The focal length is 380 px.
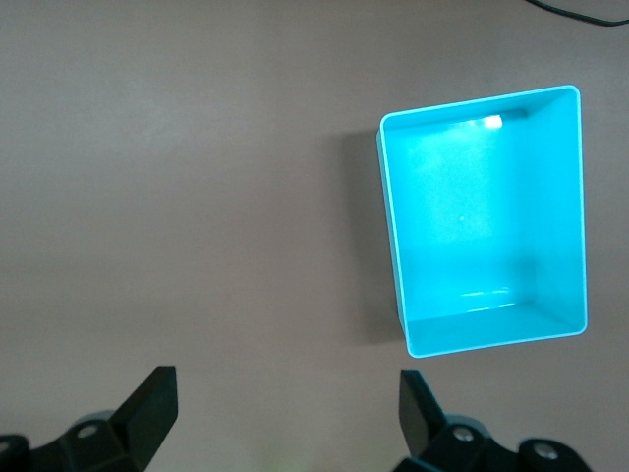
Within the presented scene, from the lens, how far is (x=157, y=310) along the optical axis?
1.990ft

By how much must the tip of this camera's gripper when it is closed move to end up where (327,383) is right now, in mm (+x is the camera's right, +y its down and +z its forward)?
(29, 180, 462)

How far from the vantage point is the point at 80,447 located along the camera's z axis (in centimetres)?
9.8

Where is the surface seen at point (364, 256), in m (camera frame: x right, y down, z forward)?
(0.073, 0.029, 0.590)

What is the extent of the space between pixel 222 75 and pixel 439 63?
12.32 inches

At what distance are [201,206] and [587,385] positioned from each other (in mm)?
691

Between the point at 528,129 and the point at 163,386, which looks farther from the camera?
the point at 528,129

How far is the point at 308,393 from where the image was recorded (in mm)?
630

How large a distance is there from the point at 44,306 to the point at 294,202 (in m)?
0.437

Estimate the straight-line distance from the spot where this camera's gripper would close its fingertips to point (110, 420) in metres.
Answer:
0.072

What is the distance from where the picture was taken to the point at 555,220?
0.546m

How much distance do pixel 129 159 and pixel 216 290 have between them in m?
0.238

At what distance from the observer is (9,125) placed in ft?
1.836

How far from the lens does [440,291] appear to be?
1.962ft

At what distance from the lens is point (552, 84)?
0.546m

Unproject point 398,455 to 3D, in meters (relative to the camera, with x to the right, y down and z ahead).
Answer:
(0.140, 0.375, 0.648)

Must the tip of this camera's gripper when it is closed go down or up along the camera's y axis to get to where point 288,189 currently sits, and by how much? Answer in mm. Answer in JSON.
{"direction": "up", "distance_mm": 132}

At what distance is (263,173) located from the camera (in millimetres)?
570

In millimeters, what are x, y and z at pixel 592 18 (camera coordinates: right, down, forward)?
(386, -308, 530)

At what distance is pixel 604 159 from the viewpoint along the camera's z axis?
56.4 cm

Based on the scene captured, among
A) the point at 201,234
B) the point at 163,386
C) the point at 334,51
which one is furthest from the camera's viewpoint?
the point at 201,234

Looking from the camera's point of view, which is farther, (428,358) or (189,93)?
(428,358)

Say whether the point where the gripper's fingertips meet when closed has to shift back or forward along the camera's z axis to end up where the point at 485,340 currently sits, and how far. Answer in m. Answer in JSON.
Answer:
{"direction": "forward", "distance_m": 0.352}

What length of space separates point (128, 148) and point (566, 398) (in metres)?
0.808

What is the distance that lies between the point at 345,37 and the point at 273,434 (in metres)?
0.637

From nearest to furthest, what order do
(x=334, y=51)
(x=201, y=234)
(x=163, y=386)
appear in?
(x=163, y=386), (x=334, y=51), (x=201, y=234)

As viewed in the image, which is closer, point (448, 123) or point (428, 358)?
point (448, 123)
